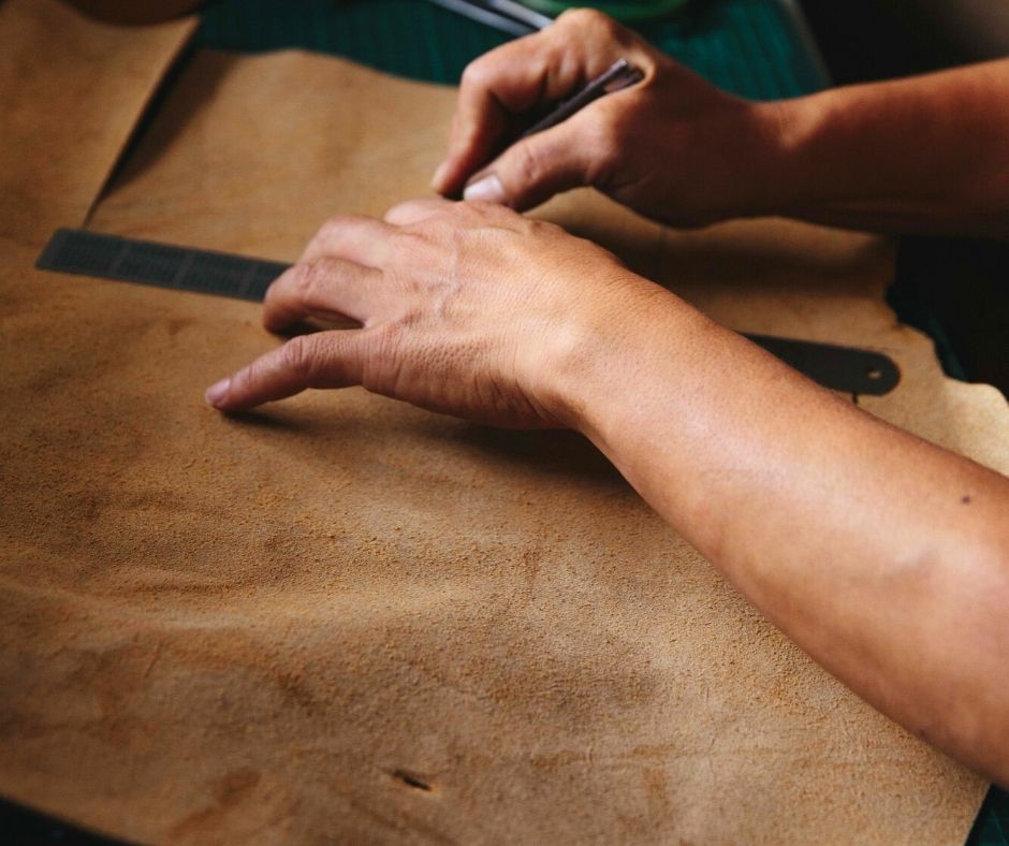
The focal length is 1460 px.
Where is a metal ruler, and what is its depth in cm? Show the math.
Location: (261, 274)
Endpoints: (48, 248), (898, 377)
Apparent span = √((898 - 48)² + (377 - 248)²) = 860 px
True span ≈ 32.0 cm
Depth = focal length × true span / apparent span = 1460 × 32.0 / 860 = 54.3 cm
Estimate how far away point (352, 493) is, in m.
0.474
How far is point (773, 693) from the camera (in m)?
0.441
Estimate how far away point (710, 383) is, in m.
0.427
